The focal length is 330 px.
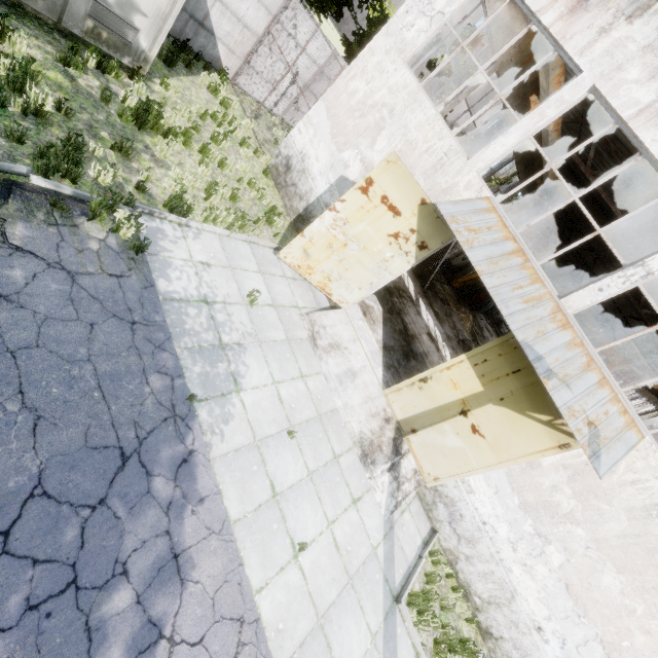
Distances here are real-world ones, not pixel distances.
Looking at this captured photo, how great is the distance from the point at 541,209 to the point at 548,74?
24275mm

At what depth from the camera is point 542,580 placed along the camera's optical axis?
764 centimetres

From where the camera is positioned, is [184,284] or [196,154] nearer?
[184,284]

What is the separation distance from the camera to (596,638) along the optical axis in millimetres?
7105

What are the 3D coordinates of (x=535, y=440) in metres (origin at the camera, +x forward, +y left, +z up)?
(7.66, -4.80, -2.60)

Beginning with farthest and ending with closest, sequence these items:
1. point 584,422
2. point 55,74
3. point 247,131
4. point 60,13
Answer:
point 247,131, point 60,13, point 55,74, point 584,422

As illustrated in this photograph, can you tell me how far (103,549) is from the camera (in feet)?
12.5

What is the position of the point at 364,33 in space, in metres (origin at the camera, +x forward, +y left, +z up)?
(16.53, -1.78, 14.85)

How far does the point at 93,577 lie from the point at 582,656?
10.0 metres

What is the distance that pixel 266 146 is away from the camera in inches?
517

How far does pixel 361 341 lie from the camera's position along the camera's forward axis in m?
10.3

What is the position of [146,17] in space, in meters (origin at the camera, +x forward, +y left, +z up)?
(7.80, 4.33, 7.37)

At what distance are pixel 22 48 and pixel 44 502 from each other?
8.01 m

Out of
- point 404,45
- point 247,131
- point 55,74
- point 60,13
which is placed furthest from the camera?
point 247,131

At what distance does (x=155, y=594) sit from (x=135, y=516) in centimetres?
93

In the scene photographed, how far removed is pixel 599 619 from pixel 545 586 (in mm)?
1019

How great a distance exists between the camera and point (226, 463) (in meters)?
5.45

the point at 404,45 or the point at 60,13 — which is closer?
the point at 60,13

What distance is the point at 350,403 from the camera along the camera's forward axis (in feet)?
28.8

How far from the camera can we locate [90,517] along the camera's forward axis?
3854 mm

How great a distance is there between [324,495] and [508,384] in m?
5.03

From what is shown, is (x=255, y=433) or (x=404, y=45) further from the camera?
(x=404, y=45)

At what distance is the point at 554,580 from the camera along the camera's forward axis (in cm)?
751
